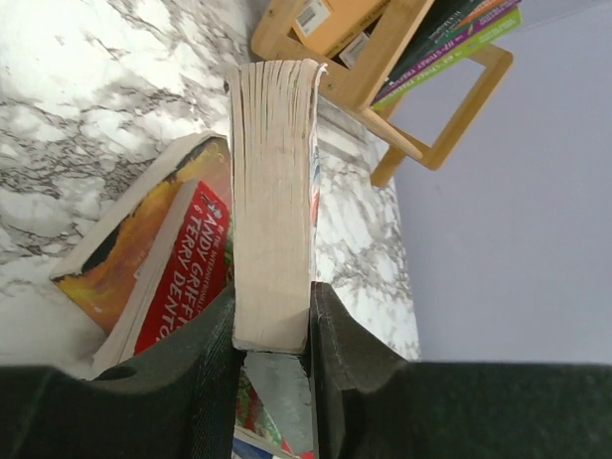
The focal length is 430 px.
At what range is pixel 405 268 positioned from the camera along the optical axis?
0.842m

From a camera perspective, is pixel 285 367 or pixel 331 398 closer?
pixel 331 398

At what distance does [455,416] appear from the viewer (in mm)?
32

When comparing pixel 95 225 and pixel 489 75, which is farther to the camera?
pixel 489 75

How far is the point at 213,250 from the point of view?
0.274 meters

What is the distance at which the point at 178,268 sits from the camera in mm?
244

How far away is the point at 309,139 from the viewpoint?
119 millimetres

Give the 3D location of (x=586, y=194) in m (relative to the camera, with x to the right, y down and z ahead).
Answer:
(0.491, -0.062, 0.757)

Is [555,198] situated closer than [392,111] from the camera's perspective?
No

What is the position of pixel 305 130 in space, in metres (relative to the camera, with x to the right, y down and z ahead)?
(0.000, -0.027, 0.118)

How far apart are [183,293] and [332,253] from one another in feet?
1.049

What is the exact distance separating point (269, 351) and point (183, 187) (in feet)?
0.586

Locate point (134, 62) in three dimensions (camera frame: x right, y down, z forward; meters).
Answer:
(-0.122, -0.119, 0.303)

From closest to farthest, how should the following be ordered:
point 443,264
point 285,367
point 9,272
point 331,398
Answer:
1. point 331,398
2. point 285,367
3. point 9,272
4. point 443,264

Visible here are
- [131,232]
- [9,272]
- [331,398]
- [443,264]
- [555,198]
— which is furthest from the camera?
[443,264]

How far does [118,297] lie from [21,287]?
0.046m

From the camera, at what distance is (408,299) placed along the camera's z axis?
82.4 cm

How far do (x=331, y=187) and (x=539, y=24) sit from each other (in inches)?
22.16

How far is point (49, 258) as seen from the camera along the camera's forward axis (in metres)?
0.224

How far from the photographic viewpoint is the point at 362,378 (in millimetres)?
69

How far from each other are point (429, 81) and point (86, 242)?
0.826 meters

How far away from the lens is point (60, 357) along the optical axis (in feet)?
0.719

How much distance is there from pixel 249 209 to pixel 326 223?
1.401ft
